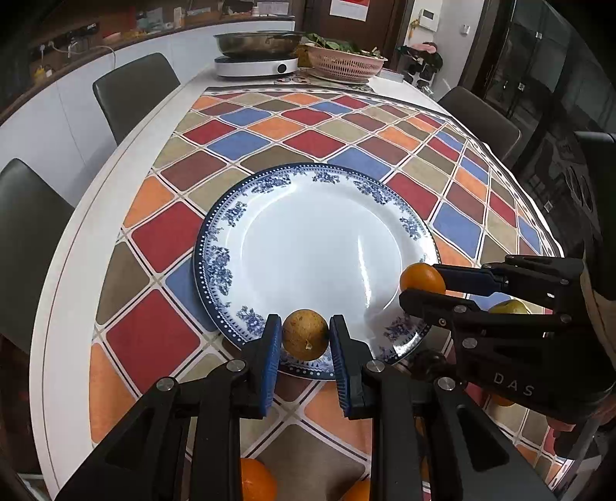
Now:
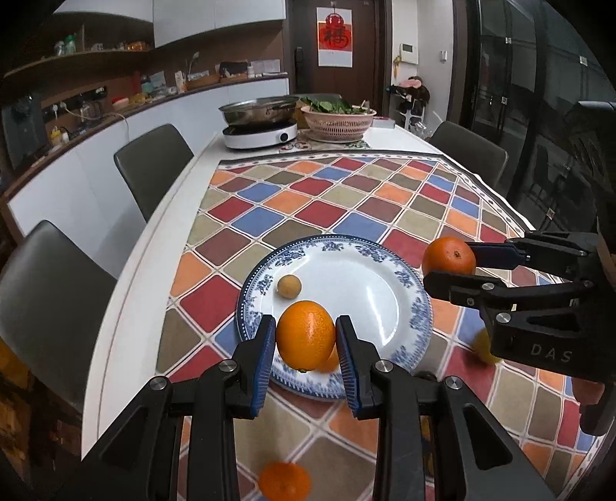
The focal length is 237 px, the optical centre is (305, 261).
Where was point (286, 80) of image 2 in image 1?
[292, 22]
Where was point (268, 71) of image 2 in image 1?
[275, 13]
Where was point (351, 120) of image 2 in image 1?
[359, 61]
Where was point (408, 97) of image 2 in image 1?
[420, 60]
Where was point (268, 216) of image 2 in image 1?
[251, 139]
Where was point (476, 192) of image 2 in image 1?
[485, 160]
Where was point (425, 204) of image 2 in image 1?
[433, 156]
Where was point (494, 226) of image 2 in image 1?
[503, 198]
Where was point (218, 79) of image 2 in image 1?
[219, 16]
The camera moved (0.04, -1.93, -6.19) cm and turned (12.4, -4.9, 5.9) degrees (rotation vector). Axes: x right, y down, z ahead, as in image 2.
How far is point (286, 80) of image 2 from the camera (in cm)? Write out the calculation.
In image 1: (292, 22)
Lens distortion: too large to triangulate
Depth ~ 140.9 cm
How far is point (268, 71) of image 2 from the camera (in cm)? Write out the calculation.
In image 1: (275, 13)
Lens distortion: too large to triangulate
Depth ~ 149.0 cm
